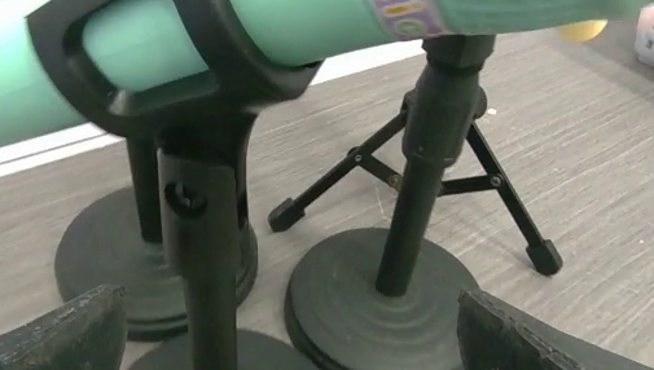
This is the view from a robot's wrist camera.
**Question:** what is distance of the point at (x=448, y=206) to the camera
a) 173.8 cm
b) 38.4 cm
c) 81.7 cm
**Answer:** b

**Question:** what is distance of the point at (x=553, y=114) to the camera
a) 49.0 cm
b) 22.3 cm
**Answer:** a

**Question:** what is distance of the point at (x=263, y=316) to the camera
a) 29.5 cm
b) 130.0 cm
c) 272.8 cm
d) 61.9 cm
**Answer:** a

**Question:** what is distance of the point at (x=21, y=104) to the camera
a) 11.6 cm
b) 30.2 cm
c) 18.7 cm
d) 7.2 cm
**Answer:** a

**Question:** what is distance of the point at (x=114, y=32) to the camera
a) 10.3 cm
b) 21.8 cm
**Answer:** a

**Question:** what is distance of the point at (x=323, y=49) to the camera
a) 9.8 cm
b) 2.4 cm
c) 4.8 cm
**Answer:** a

